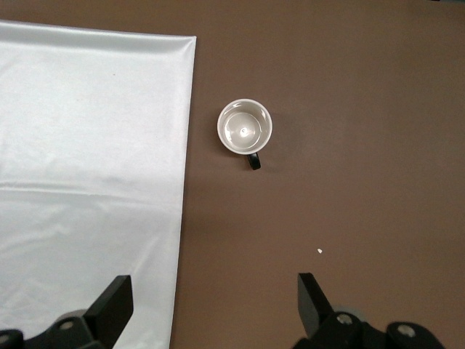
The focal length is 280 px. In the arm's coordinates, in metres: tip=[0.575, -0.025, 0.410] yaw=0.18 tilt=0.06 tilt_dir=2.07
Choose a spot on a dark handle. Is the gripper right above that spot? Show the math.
Dark handle: pixel (254, 161)
Spot straight below the gripper: (231, 193)
Offset right in the image ≈ 0.046 m
Offset up in the image ≈ 0.065 m
Image right, in the arm's axes = (cos(yaw), sin(yaw)) = (cos(0.18), sin(0.18)) = (0.984, 0.179)
Image up, in the arm's axes = (-sin(yaw), cos(yaw)) = (-0.179, 0.984)
Move = offset right · image right + offset up · image up = 0.046 · (0.984, 0.179) + 0.065 · (-0.179, 0.984) = (0.034, 0.072) m
New position = tip + move = (0.575, -0.025) + (0.034, 0.072) = (0.609, 0.047) m
Distance to move = √(0.034² + 0.072²) = 0.080 m
Lined up (within 0.02 m)? 0.080 ≥ 0.02, so no
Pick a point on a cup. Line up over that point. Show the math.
Cup: pixel (244, 120)
Spot straight below the gripper: (231, 193)
Offset right in the image ≈ 0.029 m
Offset up in the image ≈ 0.147 m
Image right, in the arm's axes = (cos(yaw), sin(yaw)) = (cos(0.18), sin(0.18)) = (0.984, 0.179)
Image up, in the arm's axes = (-sin(yaw), cos(yaw)) = (-0.179, 0.984)
Move = offset right · image right + offset up · image up = 0.029 · (0.984, 0.179) + 0.147 · (-0.179, 0.984) = (0.002, 0.150) m
New position = tip + move = (0.575, -0.025) + (0.002, 0.150) = (0.577, 0.125) m
Distance to move = √(0.002² + 0.150²) = 0.150 m
Lined up before moving (within 0.02 m)? 0.150 ≥ 0.02, so no
